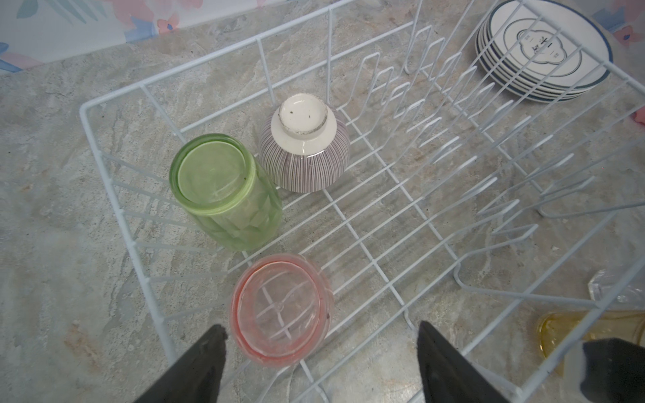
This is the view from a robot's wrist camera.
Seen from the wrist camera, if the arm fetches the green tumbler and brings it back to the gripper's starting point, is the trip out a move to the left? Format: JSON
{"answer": "yes"}
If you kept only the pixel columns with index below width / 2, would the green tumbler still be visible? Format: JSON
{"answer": "yes"}
